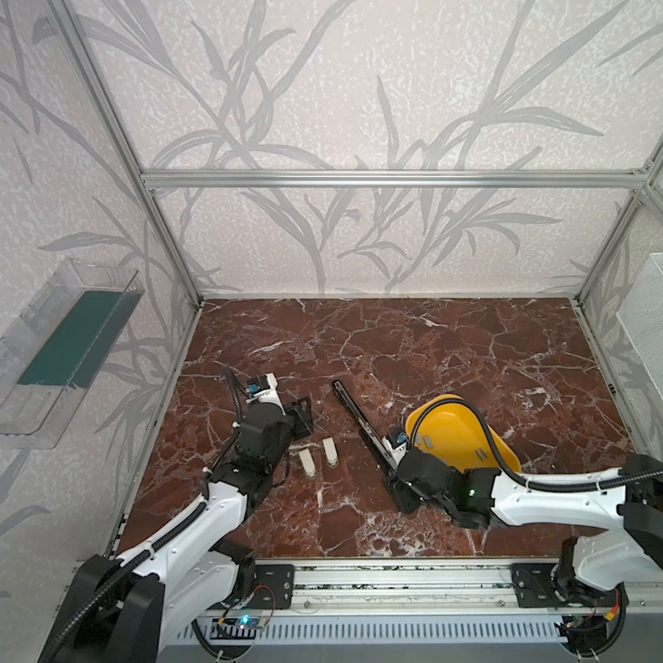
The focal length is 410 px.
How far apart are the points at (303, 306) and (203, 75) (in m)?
0.613
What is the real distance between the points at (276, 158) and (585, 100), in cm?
68.4
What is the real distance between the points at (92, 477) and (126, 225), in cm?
55.8
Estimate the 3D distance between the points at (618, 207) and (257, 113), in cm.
91.1
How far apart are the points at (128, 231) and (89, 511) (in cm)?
61.3
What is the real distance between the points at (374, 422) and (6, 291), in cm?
72.5
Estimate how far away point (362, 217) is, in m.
1.073
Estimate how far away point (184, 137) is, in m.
0.908
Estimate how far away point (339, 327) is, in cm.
116.8
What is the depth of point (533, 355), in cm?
110.8
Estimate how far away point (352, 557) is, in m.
0.792
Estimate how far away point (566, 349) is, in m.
1.119
